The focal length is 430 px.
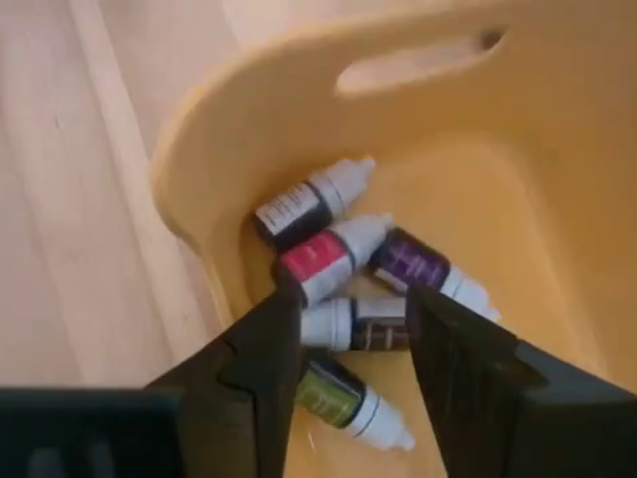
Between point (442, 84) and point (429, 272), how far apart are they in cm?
6.2

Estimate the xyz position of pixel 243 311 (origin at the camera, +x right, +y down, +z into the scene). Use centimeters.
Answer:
(-2.3, 2.2, 13.3)

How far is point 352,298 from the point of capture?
0.15m

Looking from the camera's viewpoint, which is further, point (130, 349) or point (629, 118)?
point (130, 349)

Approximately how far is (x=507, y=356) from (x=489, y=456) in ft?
0.05

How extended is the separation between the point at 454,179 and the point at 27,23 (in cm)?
17.8

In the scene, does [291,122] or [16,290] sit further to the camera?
[16,290]

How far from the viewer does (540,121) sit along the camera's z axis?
0.509ft

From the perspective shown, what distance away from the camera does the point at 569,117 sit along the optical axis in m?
0.15

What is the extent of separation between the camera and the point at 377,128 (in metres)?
0.14

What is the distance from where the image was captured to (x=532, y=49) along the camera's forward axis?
12.6cm

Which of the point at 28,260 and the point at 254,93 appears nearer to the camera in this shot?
the point at 254,93

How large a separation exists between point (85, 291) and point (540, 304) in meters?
0.17

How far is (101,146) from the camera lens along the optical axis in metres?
0.16

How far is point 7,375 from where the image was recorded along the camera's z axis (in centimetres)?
14.7

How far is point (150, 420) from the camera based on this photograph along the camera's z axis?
3.5cm

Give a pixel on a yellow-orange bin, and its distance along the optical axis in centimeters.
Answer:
(575, 199), 15.8 centimeters

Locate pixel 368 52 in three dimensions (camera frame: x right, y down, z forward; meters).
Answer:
(0.012, -0.046, 0.107)

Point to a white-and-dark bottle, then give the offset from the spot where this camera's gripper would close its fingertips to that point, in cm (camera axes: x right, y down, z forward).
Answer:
[348, 323], offset (0.2, 1.0, 3.8)
